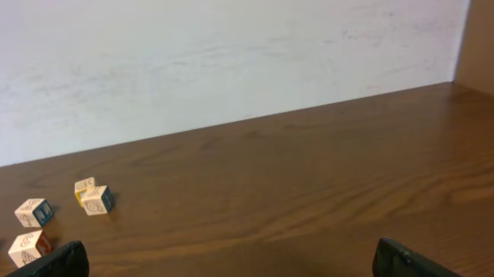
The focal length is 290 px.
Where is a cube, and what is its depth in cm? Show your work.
Position in the image: (97, 199)
Edges: (84, 205), (112, 196)
Span in the image = √((112 - 84)² + (205 - 196)²) = 29 px
Physical span ≈ 4.0 cm
Depth = focal length × physical span / span in the image = 290 × 4.0 / 29 = 40.0 cm
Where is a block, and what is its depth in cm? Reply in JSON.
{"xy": [32, 245], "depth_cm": 32.7}
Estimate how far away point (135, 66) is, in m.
0.538
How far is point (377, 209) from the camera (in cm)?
33.7
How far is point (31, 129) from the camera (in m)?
0.577
